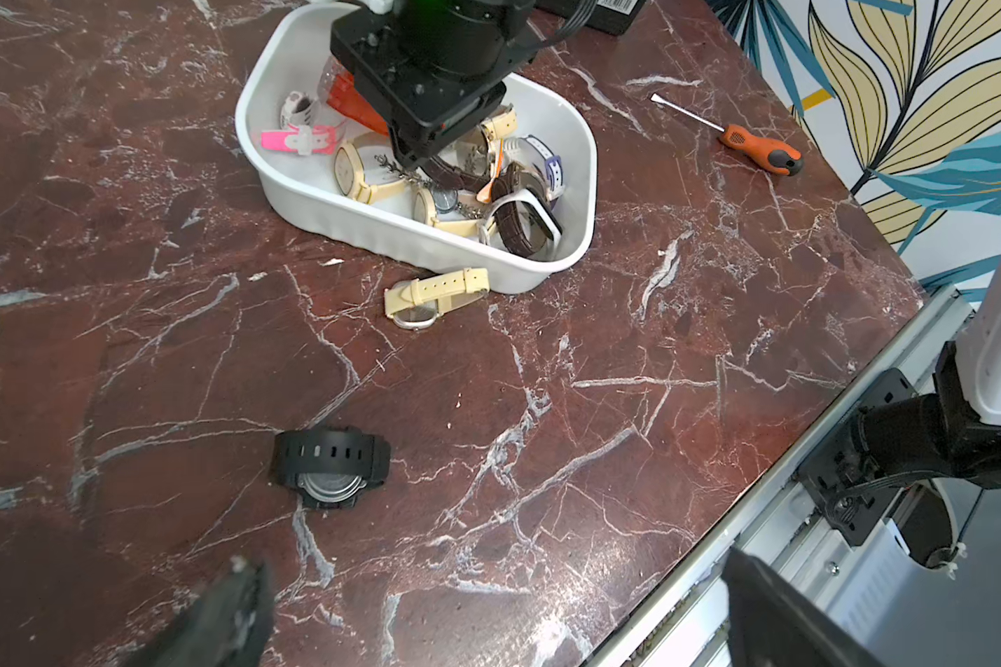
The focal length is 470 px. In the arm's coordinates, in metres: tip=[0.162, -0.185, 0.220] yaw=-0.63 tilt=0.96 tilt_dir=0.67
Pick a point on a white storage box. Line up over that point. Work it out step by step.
White storage box: pixel (377, 233)
Spot straight below the gripper: (366, 559)
Offset right in the picture ≈ -0.017 m (as if seen from straight overhead; perspective puts the point's pixel right of the landing spot)
Offset up in the picture ≈ 0.184 m
Picture right, in the arm's axes = (cos(yaw), sin(yaw)) = (cos(-0.63), sin(-0.63)) = (0.808, -0.589)
Picture up, in the arm's axes = (-sin(yaw), cos(yaw)) = (0.589, 0.808)
Move = offset right × picture right + offset up × picture up = -0.017 × (0.808, -0.589) + 0.184 × (0.589, 0.808) = (0.095, 0.159) m
Goal = tip + move = (0.162, -0.185) + (0.095, 0.159) = (0.257, -0.026) m
Distance to move = √(0.095² + 0.159²) = 0.185 m
Lined up before the move (within 0.02 m)? 0.185 ≥ 0.02, so no
